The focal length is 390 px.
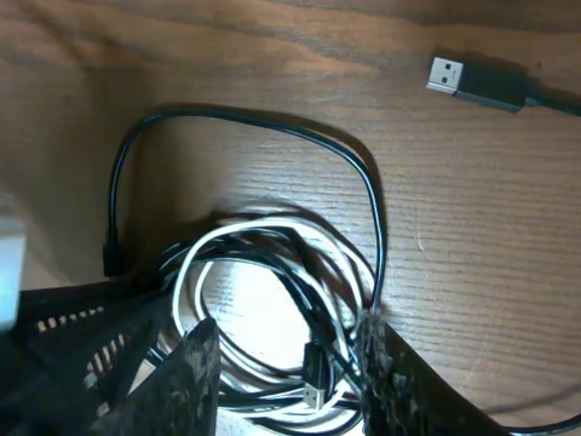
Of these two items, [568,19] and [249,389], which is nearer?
[568,19]

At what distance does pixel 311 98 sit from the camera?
0.184 m

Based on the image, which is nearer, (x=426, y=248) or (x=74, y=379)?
(x=74, y=379)

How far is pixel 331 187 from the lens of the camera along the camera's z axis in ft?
0.638

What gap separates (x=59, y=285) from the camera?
24.5cm

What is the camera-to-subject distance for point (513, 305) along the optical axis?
0.194 metres

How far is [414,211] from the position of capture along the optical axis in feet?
0.623

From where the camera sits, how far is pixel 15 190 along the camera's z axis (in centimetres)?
23.1

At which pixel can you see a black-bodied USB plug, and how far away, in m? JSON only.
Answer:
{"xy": [448, 73], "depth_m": 0.169}

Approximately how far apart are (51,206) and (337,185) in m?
0.169

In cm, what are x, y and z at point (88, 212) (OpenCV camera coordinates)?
(-11.8, -0.3, 22.6)

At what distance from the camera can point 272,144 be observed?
19.4 centimetres

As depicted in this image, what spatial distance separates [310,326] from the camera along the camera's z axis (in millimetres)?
208

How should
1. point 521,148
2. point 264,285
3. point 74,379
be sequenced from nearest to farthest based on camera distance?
point 74,379 < point 521,148 < point 264,285

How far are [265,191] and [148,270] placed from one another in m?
0.081

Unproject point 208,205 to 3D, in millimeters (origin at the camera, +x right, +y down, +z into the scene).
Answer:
(-44, -7, 210)

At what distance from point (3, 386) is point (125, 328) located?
54 millimetres

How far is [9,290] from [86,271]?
115mm
